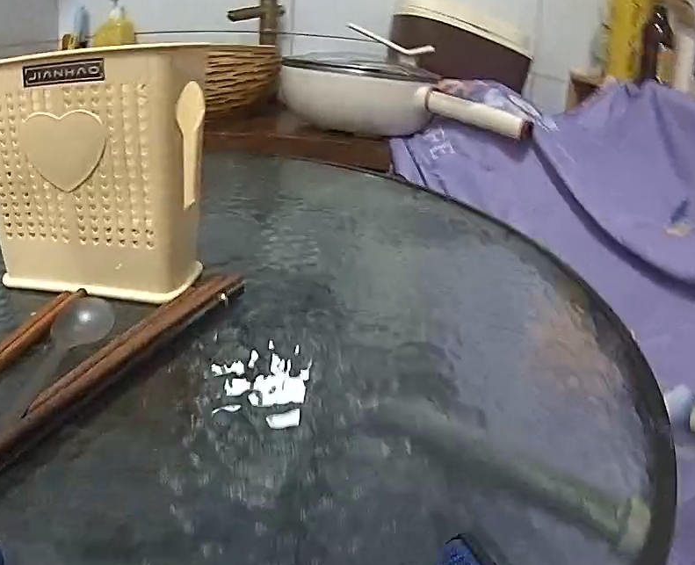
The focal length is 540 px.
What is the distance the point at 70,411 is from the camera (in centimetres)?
21.5

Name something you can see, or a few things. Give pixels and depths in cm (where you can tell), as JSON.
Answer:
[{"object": "cream holder", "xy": [92, 169], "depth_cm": 27.9}, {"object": "round glass table", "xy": [395, 432]}]

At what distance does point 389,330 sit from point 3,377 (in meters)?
0.220

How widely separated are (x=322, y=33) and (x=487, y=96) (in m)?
0.532

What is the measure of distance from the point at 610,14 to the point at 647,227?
0.689 m

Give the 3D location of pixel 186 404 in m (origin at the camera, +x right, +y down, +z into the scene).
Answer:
(-0.073, 0.056, 0.236)

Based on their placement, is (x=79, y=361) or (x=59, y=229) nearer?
(x=79, y=361)

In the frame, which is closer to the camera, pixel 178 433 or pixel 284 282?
pixel 178 433

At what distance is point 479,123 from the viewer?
816 mm

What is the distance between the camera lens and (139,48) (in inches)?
9.75

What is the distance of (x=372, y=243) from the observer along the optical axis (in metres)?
0.455

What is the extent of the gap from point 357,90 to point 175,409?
718 mm

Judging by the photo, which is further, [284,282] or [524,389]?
[284,282]

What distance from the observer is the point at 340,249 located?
1.426 feet

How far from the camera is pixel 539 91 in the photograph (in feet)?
4.164

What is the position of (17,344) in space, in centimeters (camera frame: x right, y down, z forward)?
(-17.3, 2.8, 24.7)

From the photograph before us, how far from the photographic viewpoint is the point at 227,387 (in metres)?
0.253

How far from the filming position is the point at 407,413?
0.256 metres
